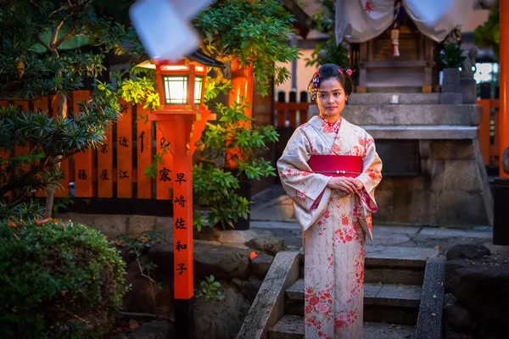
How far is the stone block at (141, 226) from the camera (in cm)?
868.0
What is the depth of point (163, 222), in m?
8.578
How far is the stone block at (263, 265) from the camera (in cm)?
772.3
